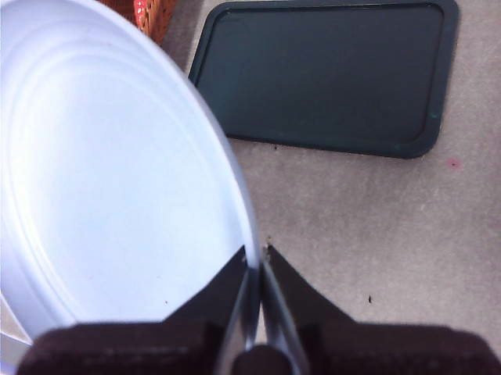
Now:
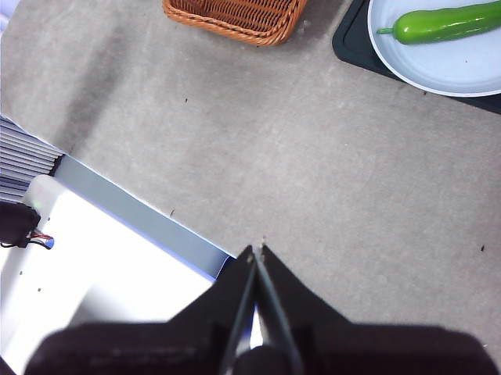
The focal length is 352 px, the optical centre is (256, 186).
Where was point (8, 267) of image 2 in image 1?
out of view
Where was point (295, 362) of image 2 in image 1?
on the gripper
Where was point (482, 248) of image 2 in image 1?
[369, 299]
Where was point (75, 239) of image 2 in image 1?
out of view
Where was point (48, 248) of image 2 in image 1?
out of view
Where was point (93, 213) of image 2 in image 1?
out of view
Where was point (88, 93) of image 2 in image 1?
out of view
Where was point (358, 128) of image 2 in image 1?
hidden
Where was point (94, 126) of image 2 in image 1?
out of view
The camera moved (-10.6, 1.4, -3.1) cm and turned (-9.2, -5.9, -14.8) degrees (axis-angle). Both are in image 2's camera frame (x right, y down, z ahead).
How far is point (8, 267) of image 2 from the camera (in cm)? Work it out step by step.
In image 1: out of view, so can't triangulate
Depth ≈ 58.5 cm
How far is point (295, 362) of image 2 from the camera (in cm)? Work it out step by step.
In image 1: it moves with the camera, so can't triangulate
Depth ≈ 7.0 cm
